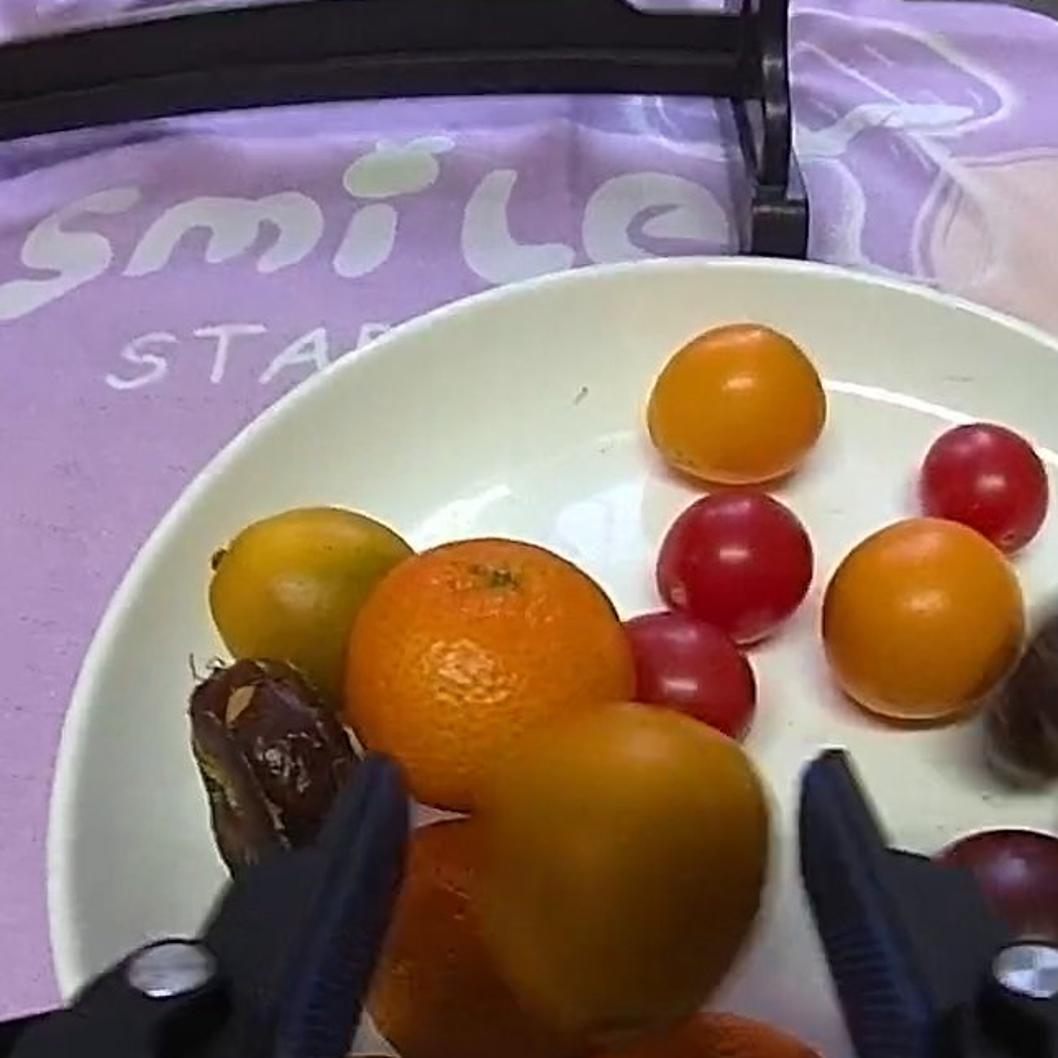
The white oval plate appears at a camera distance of two hundred twenty-seven millimetres.
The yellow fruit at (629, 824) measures thirty-four millimetres across.
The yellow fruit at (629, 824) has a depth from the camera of one hundred eleven millimetres.
